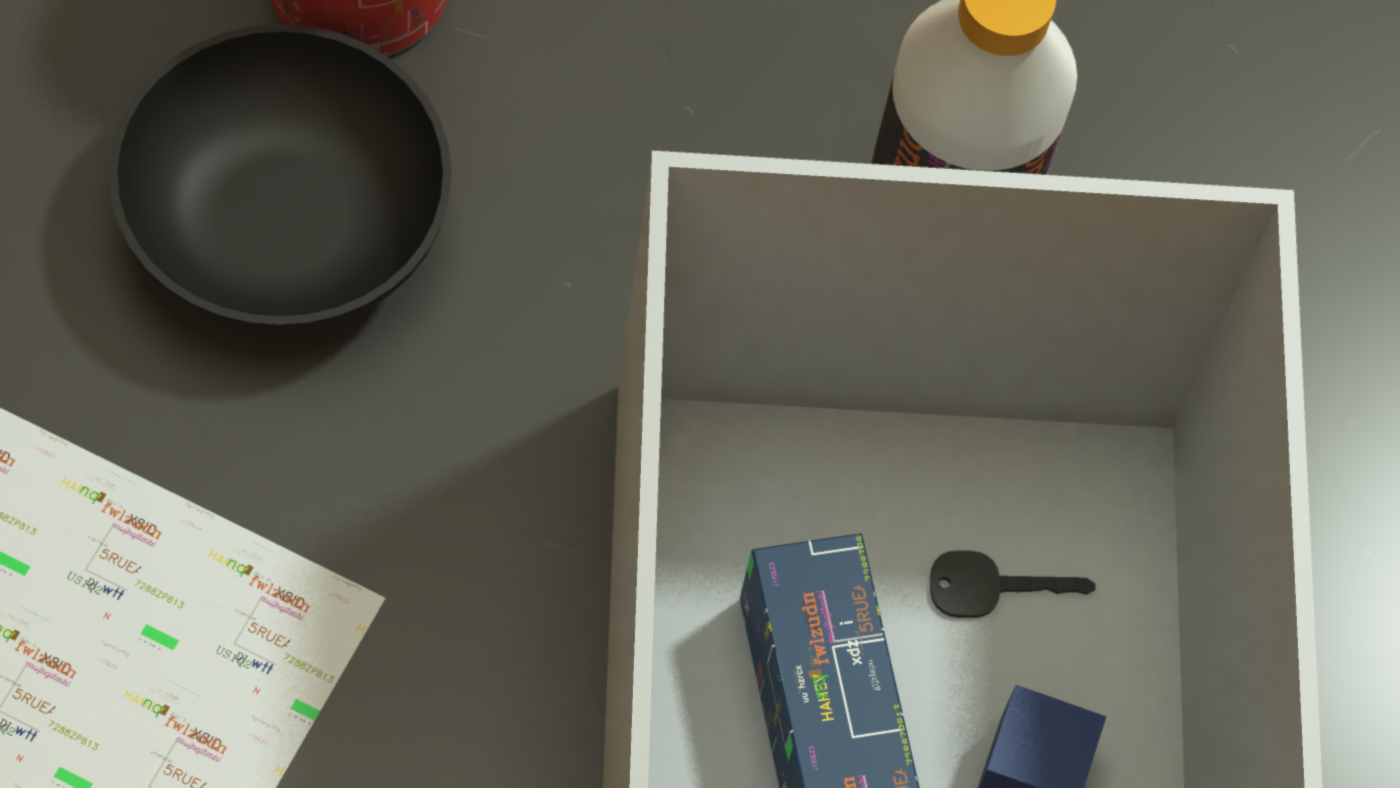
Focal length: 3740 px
<question>How long would a straight line from the key @ (x=986, y=584) to point (x=919, y=451) be?
[1] 0.05 meters
[2] 0.12 meters
[3] 0.02 meters
[4] 0.01 meters</question>
<answer>1</answer>
<question>How far from the camera would you say the key @ (x=986, y=584) is?
[1] 0.38 meters
[2] 0.69 meters
[3] 1.28 meters
[4] 2.35 meters</question>
<answer>3</answer>
<question>Find the depth of point (x=874, y=542).
[1] 2.61 meters
[2] 1.28 meters</question>
<answer>2</answer>
<question>If I'm looking through this camera, how far away is point (x=919, y=451)?
[1] 1.30 meters
[2] 2.04 meters</question>
<answer>1</answer>
<question>From this vantage point, how far off is point (x=475, y=228)?
[1] 1.32 meters
[2] 0.65 meters</question>
<answer>1</answer>
